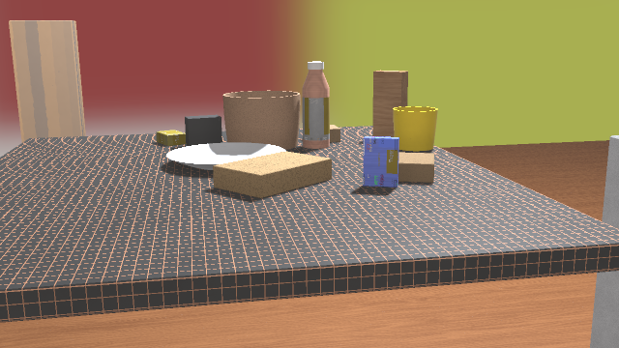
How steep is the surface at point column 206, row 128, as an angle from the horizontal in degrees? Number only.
90
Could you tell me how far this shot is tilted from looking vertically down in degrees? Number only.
77
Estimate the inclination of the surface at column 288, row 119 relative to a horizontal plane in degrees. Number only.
87
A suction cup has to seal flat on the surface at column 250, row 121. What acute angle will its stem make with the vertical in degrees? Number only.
87
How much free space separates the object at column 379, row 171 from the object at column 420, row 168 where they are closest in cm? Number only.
2.3
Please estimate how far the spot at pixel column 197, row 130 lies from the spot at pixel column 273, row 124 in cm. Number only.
15.6
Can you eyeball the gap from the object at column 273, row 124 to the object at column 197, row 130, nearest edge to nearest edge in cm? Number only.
0.7
